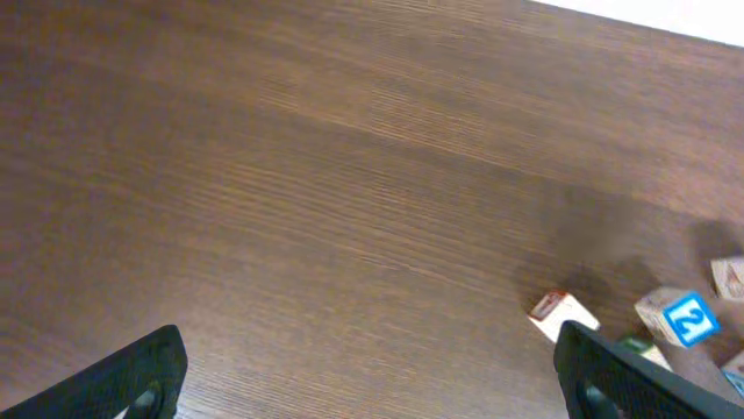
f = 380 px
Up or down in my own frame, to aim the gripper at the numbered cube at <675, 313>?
Down
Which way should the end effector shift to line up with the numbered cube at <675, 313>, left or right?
Right
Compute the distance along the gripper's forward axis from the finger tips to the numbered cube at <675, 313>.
~5.4in
